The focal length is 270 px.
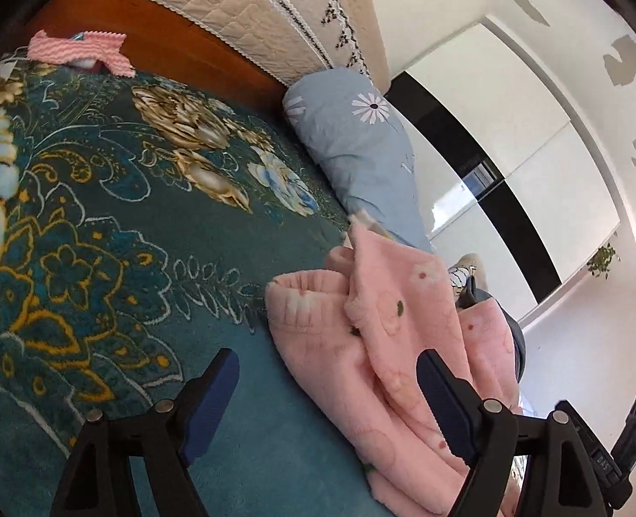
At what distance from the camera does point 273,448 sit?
0.432 ft

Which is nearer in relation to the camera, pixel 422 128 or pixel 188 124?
pixel 188 124

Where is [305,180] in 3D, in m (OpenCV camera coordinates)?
(-0.032, -0.194, 0.637)

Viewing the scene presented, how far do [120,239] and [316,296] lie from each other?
5.97 inches

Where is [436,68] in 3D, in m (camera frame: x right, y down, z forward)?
(0.865, -1.456, 1.471)

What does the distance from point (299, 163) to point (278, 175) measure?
206mm

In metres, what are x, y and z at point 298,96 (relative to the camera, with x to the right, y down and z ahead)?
(-0.066, -0.520, 0.732)

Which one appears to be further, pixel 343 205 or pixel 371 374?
pixel 343 205

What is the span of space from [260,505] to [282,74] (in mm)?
931

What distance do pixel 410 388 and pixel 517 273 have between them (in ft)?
6.698

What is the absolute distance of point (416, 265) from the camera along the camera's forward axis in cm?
26.8

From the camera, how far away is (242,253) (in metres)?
0.256

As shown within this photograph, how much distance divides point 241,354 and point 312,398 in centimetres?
6.2

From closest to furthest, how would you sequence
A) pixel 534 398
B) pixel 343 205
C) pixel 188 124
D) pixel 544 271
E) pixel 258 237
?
pixel 258 237, pixel 188 124, pixel 343 205, pixel 544 271, pixel 534 398

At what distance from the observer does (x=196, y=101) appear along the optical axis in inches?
17.52

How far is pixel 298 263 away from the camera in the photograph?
33.4cm

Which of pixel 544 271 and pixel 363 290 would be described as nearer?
pixel 363 290

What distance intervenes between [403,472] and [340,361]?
102mm

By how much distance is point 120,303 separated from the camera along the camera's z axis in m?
0.122

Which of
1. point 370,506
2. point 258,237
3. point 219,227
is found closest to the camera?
point 370,506

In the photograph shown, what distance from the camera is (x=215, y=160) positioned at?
13.86 inches

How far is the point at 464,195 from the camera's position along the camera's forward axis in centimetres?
164.4

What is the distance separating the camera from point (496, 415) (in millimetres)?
56
